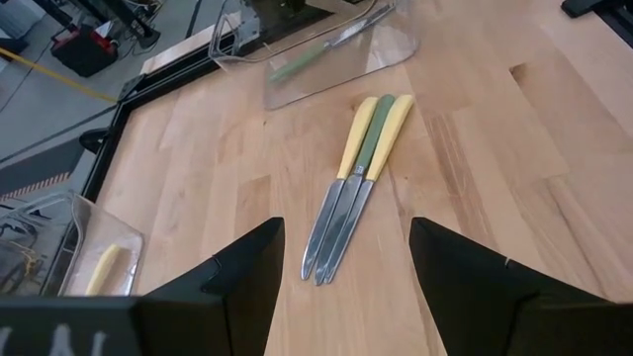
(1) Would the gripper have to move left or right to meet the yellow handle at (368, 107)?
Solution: right
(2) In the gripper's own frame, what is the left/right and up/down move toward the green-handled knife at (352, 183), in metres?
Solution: 0.024 m to the right, then 0.061 m down
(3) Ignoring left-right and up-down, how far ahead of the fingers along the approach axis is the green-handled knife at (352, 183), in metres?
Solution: approx. 0.216 m
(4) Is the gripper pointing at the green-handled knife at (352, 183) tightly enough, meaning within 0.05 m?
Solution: no
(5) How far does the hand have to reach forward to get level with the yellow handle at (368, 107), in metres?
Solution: approx. 0.286 m
